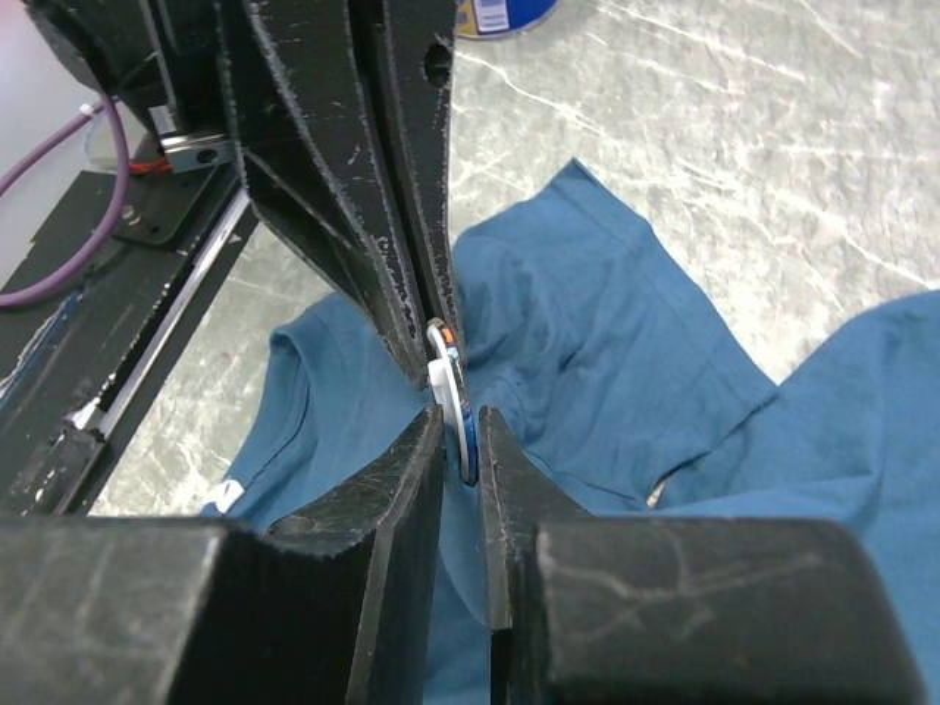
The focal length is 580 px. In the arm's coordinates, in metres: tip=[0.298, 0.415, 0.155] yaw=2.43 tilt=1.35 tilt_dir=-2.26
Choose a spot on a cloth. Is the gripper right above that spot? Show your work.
Cloth: at (622, 382)
Spot straight below the gripper: (460, 421)
Offset right in the image: about 0.058 m
Offset up in the image: about 0.064 m
Image right, in the arm's axes = (cos(yaw), sin(yaw)) = (cos(2.43), sin(2.43)) = (-0.757, 0.653)
Image up, in the arm's axes = (-sin(yaw), cos(yaw)) = (-0.653, -0.757)
Move = offset right * image right + offset up * image up = 0.058 * (-0.757, 0.653) + 0.064 * (-0.653, -0.757) = (-0.086, -0.011) m
Target = tip + move = (0.298, 0.415) + (-0.086, -0.011) = (0.212, 0.404) m
Distance to move = sqrt((-0.086)^2 + (-0.011)^2) = 0.087 m
Lined up (within 0.02 m)? 0.087 >= 0.02, so no
